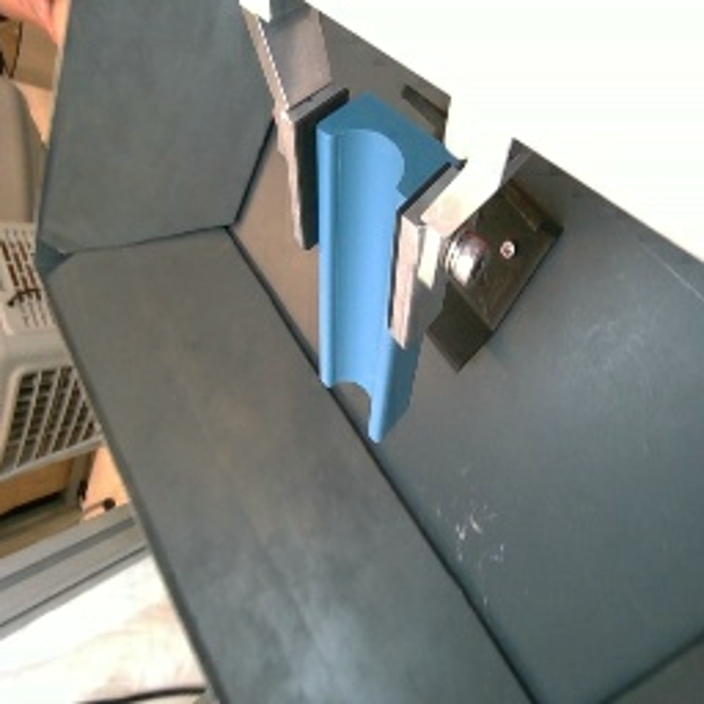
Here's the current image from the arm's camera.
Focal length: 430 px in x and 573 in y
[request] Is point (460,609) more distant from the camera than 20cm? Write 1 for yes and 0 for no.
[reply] 1
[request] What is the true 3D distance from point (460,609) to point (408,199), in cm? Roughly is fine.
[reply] Straight line: 34cm.
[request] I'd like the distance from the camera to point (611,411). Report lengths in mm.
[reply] Depth: 306mm.
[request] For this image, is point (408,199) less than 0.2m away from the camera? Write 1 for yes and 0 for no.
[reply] 1
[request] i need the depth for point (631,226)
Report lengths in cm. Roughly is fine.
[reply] Looks like 29cm.
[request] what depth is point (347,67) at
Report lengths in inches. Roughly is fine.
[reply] I'd estimate 16in.
